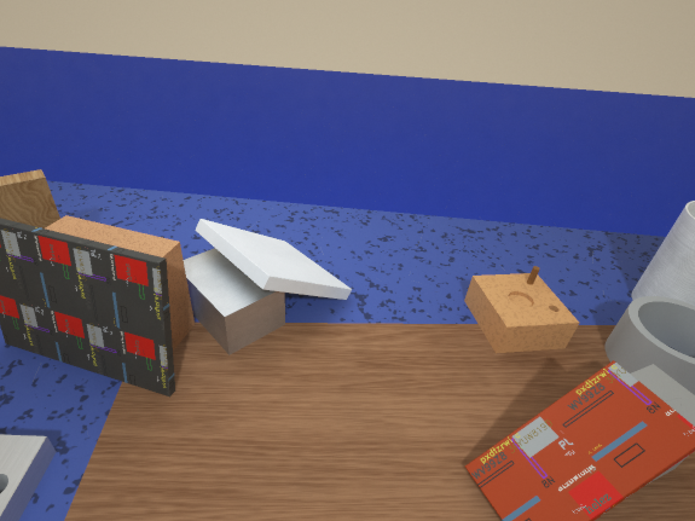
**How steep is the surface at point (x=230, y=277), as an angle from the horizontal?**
0°

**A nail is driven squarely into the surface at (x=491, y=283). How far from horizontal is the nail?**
90°

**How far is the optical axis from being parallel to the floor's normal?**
55°

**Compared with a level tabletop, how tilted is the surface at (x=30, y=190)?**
90°

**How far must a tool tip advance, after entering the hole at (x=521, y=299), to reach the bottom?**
0.4 centimetres

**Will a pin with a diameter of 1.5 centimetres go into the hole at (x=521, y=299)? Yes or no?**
Yes

